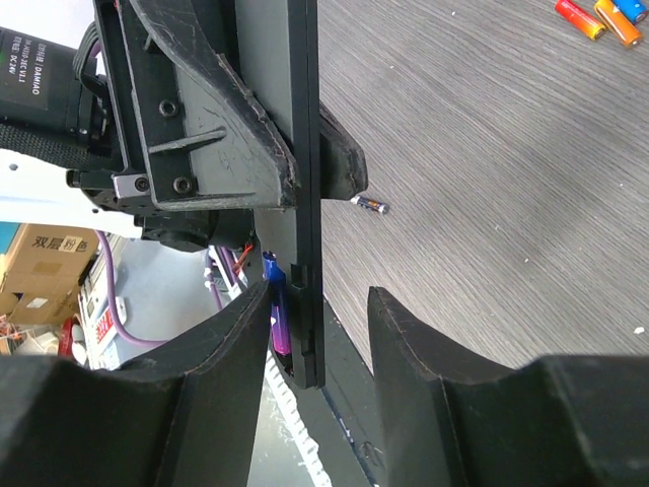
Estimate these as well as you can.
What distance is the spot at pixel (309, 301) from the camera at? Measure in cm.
I'd estimate 13.2 cm.

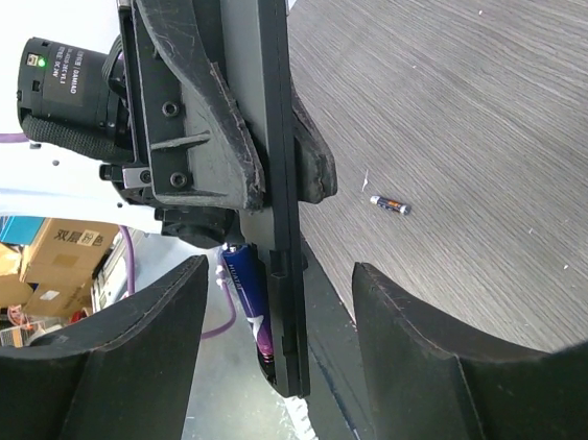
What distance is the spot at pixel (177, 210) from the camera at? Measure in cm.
I'd estimate 41.3 cm.

